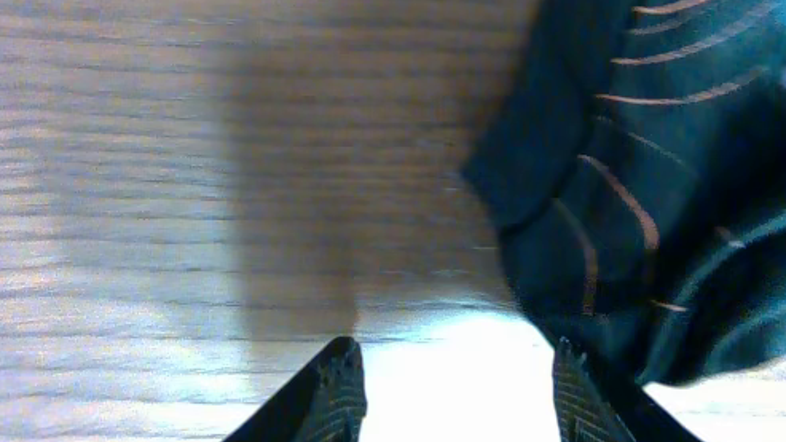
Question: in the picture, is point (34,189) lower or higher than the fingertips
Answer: Higher

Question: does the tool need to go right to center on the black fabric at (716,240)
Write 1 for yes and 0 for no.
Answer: 1

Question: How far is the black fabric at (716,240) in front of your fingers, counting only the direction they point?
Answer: 1.1 cm

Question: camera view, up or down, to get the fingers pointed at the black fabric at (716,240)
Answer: Up

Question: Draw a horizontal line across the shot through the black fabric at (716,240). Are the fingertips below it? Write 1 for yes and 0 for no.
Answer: 1

